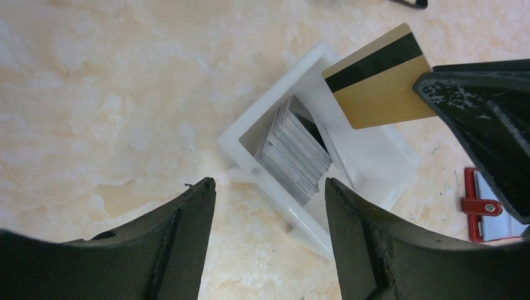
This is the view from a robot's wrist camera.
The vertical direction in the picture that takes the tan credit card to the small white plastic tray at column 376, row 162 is down.
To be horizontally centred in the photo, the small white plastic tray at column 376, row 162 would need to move left.
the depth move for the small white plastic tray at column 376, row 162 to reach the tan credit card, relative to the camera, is closer
